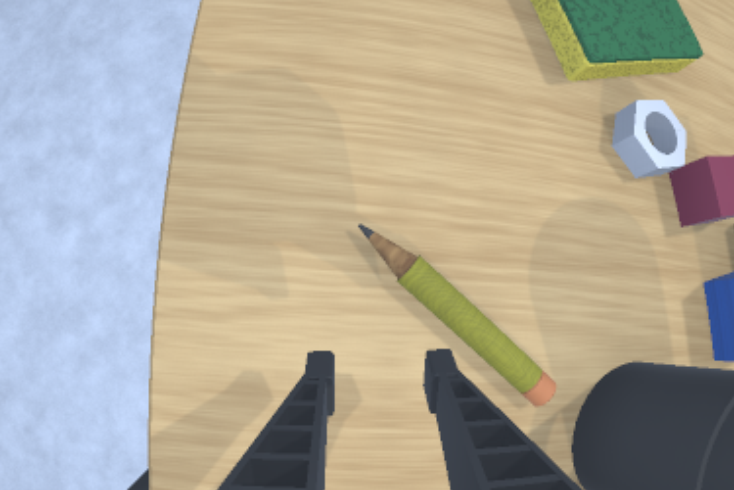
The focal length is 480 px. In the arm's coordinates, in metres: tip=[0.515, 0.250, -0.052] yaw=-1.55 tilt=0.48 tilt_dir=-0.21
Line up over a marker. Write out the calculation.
Marker: at (464, 320)
Where the gripper would land: (362, 360)
Error right in the image: about 0.041 m
Error up in the image: about 0.017 m
Image right, in the arm's axes = (cos(yaw), sin(yaw)) = (cos(-1.55), sin(-1.55)) = (0.021, -1.000)
Image up, in the arm's axes = (-sin(yaw), cos(yaw)) = (1.000, 0.021)
Move = error right * image right + error up * image up = 0.041 * (0.021, -1.000) + 0.017 * (1.000, 0.021) = (0.018, -0.041) m
Goal = tip + move = (0.515, 0.250) + (0.018, -0.041) = (0.533, 0.209) m
Distance to move = sqrt(0.018^2 + (-0.041)^2) = 0.045 m
Lined up before the move (within 0.02 m)? 0.045 >= 0.02, so no
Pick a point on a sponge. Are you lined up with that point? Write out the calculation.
Sponge: at (611, 20)
Where the gripper would land: (362, 360)
Error right in the image: about 0.134 m
Error up in the image: about 0.172 m
Image right, in the arm's axes = (cos(yaw), sin(yaw)) = (cos(-1.55), sin(-1.55)) = (0.021, -1.000)
Image up, in the arm's axes = (-sin(yaw), cos(yaw)) = (1.000, 0.021)
Move = error right * image right + error up * image up = 0.134 * (0.021, -1.000) + 0.172 * (1.000, 0.021) = (0.175, -0.130) m
Goal = tip + move = (0.515, 0.250) + (0.175, -0.130) = (0.690, 0.120) m
Distance to move = sqrt(0.175^2 + (-0.130)^2) = 0.218 m
Lined up (within 0.02 m)? 0.218 >= 0.02, so no
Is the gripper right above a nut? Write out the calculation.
Nut: at (660, 134)
Where the gripper would land: (362, 360)
Error right in the image: about 0.172 m
Error up in the image: about 0.117 m
Image right, in the arm's axes = (cos(yaw), sin(yaw)) = (cos(-1.55), sin(-1.55)) = (0.021, -1.000)
Image up, in the arm's axes = (-sin(yaw), cos(yaw)) = (1.000, 0.021)
Move = error right * image right + error up * image up = 0.172 * (0.021, -1.000) + 0.117 * (1.000, 0.021) = (0.121, -0.170) m
Goal = tip + move = (0.515, 0.250) + (0.121, -0.170) = (0.636, 0.080) m
Distance to move = sqrt(0.121^2 + (-0.170)^2) = 0.209 m
Lined up (within 0.02 m)? 0.209 >= 0.02, so no
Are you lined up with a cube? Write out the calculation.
Cube: at (711, 191)
Where the gripper would land: (362, 360)
Error right in the image: about 0.186 m
Error up in the image: about 0.080 m
Image right, in the arm's axes = (cos(yaw), sin(yaw)) = (cos(-1.55), sin(-1.55)) = (0.021, -1.000)
Image up, in the arm's axes = (-sin(yaw), cos(yaw)) = (1.000, 0.021)
Move = error right * image right + error up * image up = 0.186 * (0.021, -1.000) + 0.080 * (1.000, 0.021) = (0.084, -0.184) m
Goal = tip + move = (0.515, 0.250) + (0.084, -0.184) = (0.599, 0.066) m
Distance to move = sqrt(0.084^2 + (-0.184)^2) = 0.202 m
Lined up (within 0.02 m)? 0.202 >= 0.02, so no
